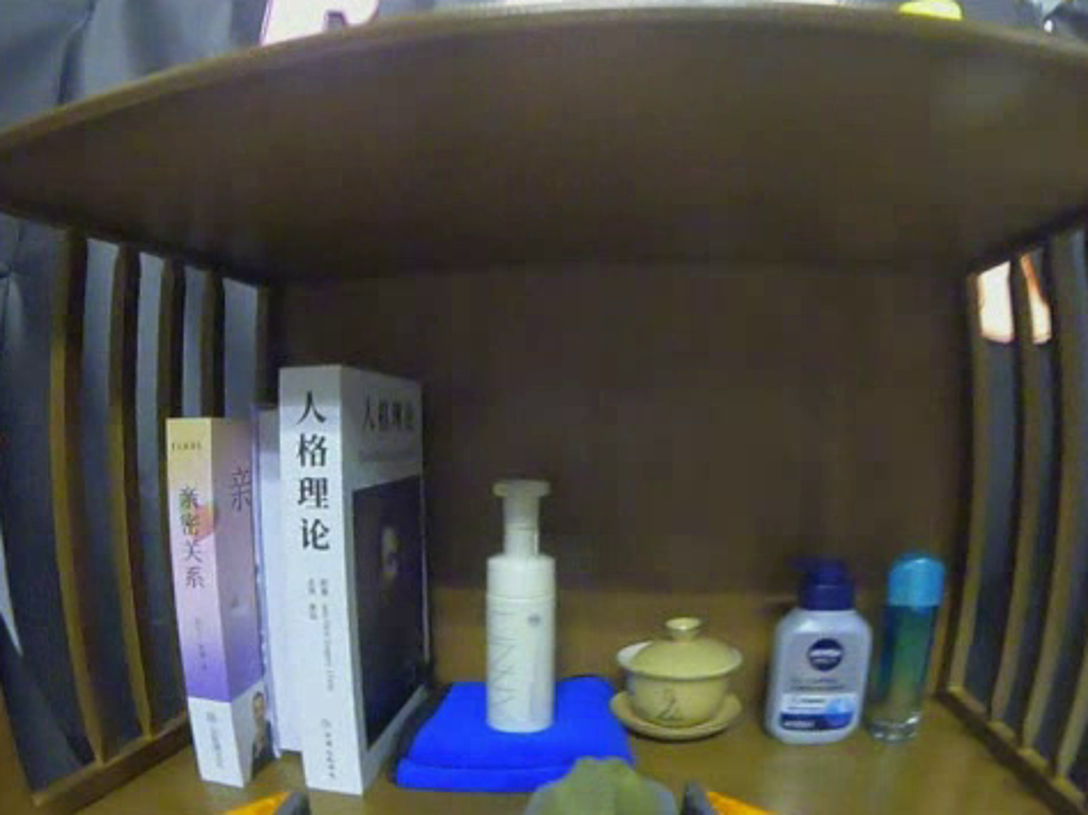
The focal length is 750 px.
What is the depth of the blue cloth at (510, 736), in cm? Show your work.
True span ≈ 12.6 cm
Endpoints: (412, 741), (626, 732)
Apparent span = √((626 − 412)² + (741 − 732)²) = 214 px
Distance from the camera = focal length × true span ÷ apparent span = 750 × 12.6 ÷ 214 = 44.2 cm
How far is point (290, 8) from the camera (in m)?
0.940
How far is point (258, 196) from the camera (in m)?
0.342
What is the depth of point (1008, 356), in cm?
41.2
